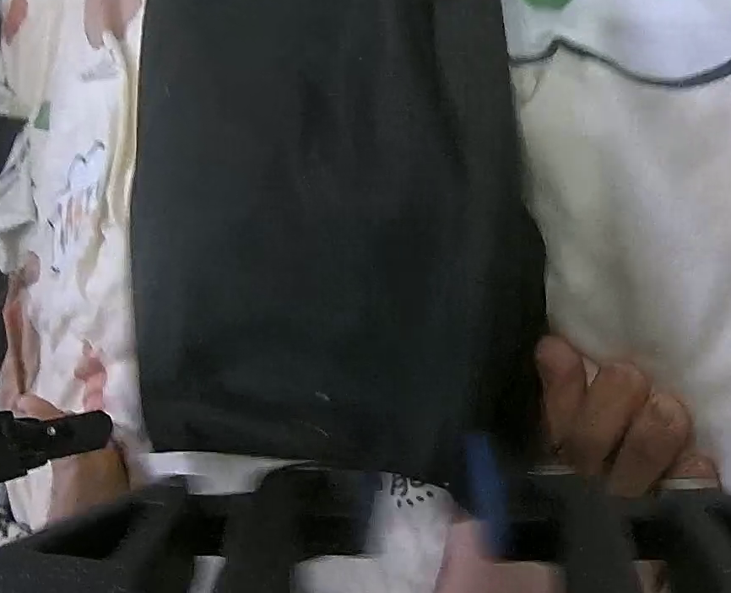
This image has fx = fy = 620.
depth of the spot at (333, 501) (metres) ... 0.09
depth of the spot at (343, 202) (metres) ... 0.24
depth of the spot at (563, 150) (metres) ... 0.19
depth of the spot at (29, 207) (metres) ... 0.67
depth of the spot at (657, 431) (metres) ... 0.15
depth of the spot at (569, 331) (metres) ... 0.19
